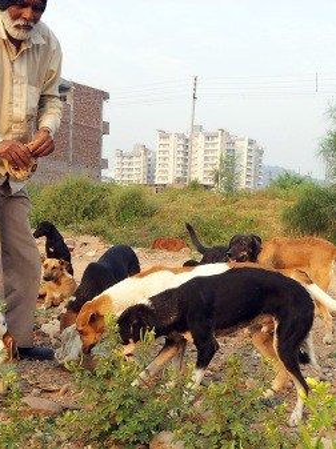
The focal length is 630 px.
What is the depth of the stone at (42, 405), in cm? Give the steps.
Endpoints: (21, 401), (63, 410)
Actual size ~ 24.0 cm
Size in the image = sqrt((63 - 21)**2 + (410 - 401)**2) = 43 px
Depth = focal length * actual size / size in the image = 630 * 24.0 / 43 = 351.6 cm
